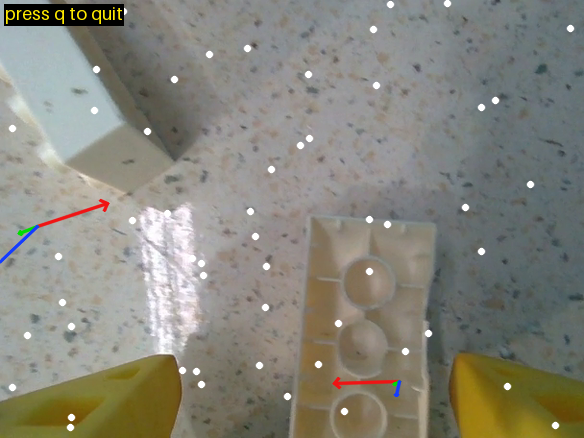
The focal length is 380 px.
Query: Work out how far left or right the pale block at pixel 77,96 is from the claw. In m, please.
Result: Left by 0.058 metres.
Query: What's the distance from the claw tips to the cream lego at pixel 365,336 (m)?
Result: About 0.025 metres.
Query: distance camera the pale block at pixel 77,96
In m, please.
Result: About 0.091 metres.
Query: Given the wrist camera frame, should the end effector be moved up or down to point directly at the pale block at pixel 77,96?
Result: Up.
